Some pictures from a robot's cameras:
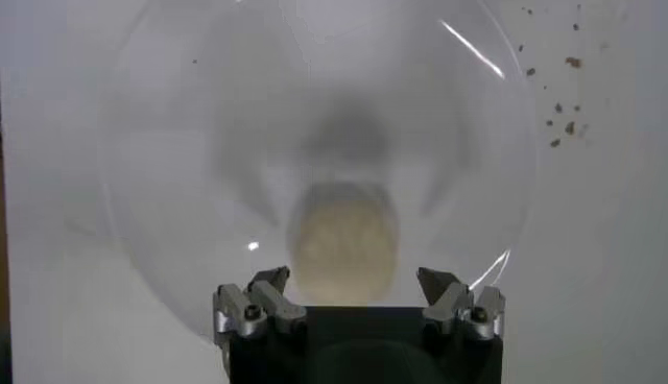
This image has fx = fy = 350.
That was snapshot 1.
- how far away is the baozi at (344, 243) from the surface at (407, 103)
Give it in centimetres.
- Approx. 11.9 centimeters.
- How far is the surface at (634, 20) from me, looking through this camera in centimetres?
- Approx. 28.9 centimeters.
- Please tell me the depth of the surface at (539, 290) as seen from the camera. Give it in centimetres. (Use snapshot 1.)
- Approx. 29.1 centimeters.
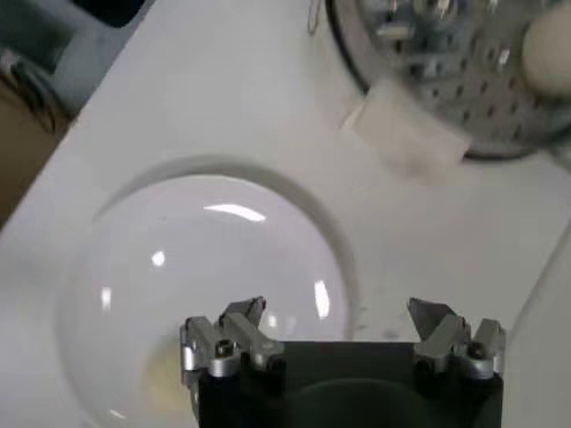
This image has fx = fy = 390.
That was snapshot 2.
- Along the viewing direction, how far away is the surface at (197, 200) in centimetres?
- Approx. 43.7 centimeters.
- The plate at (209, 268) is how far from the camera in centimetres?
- Approx. 44.6 centimeters.
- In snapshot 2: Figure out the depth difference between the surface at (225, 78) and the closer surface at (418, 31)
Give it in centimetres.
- Approx. 12.9 centimeters.
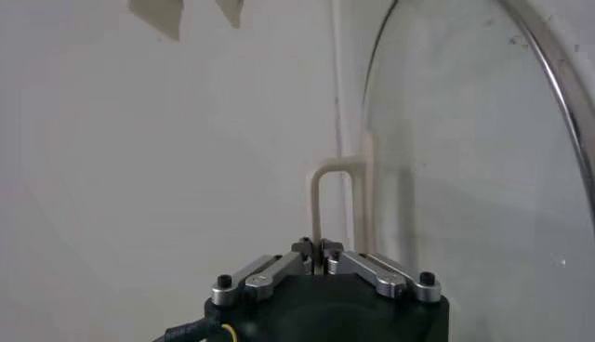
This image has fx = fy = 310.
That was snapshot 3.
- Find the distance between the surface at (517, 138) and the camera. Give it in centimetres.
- Approx. 11.3 centimeters.
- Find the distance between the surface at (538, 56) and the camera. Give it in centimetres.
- Approx. 10.0 centimeters.
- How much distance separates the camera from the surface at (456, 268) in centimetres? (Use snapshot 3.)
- Approx. 16.6 centimeters.
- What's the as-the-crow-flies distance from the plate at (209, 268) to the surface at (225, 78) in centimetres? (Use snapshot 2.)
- Approx. 21.6 centimeters.
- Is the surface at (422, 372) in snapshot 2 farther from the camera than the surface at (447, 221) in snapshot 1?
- No.
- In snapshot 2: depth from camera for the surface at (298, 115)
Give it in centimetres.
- Approx. 45.5 centimeters.
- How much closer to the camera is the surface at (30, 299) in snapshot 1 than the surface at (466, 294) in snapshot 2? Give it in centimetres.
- 22.5 centimeters.
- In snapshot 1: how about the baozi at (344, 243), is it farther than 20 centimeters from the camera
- Yes.
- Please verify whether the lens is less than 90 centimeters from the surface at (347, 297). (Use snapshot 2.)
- Yes.
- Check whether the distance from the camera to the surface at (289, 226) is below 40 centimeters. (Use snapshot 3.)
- No.
